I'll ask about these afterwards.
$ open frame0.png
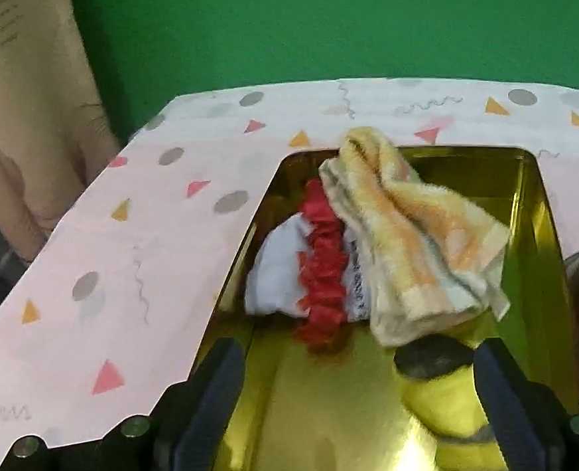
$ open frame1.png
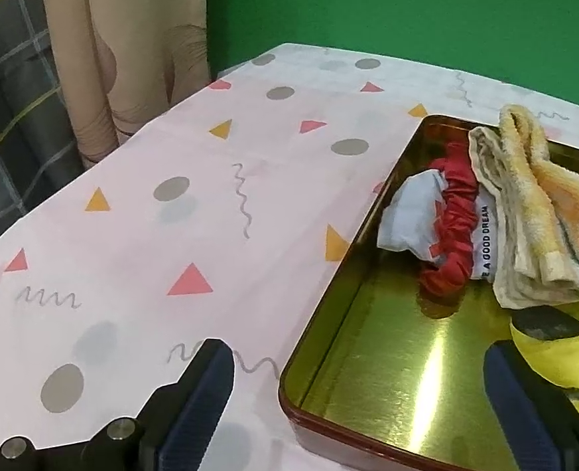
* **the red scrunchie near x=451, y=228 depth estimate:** 9 in
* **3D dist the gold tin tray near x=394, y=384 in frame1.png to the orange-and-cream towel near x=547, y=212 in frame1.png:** 5 in
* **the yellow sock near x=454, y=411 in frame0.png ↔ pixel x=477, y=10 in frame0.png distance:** 15 in
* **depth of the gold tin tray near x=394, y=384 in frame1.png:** 8 in
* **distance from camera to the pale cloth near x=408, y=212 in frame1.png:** 9 in
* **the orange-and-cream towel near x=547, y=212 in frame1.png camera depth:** 7 in
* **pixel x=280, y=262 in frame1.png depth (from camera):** 10 in
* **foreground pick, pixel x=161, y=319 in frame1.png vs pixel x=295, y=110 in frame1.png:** Pixel x=161, y=319 in frame1.png
